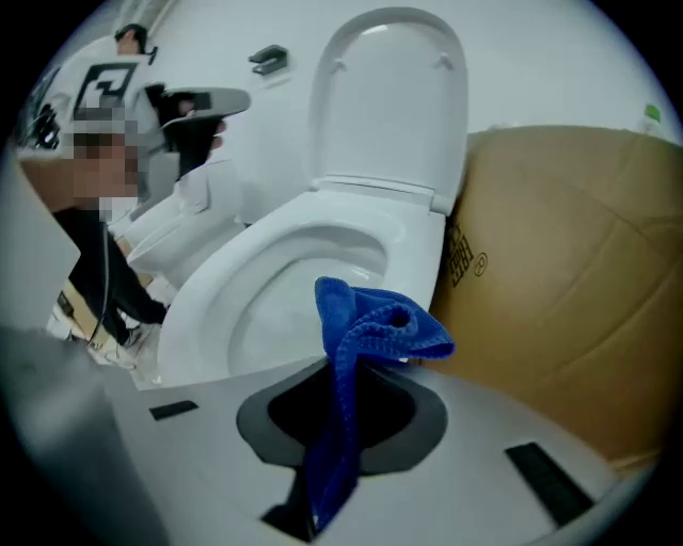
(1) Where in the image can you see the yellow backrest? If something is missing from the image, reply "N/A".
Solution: N/A
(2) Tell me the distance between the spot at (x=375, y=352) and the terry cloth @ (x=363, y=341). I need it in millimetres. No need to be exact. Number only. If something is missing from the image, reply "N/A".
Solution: 10
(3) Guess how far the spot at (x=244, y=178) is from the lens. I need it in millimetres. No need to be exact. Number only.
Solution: 927
